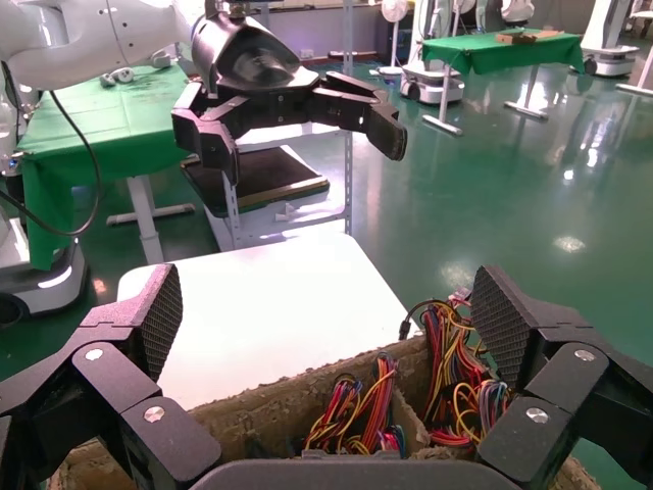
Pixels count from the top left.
The spot at <341, 328> sits 0.9 meters from the camera.
From the viewpoint, the spot at <320, 259> is farther than the spot at <328, 90> by approximately 0.8 meters.
Seen from the camera, the cardboard box located at <321, 408> lies at a depth of 0.4 meters.
The actual distance between the spot at <296, 159> and the cardboard box located at <321, 408> is close to 1.7 meters.
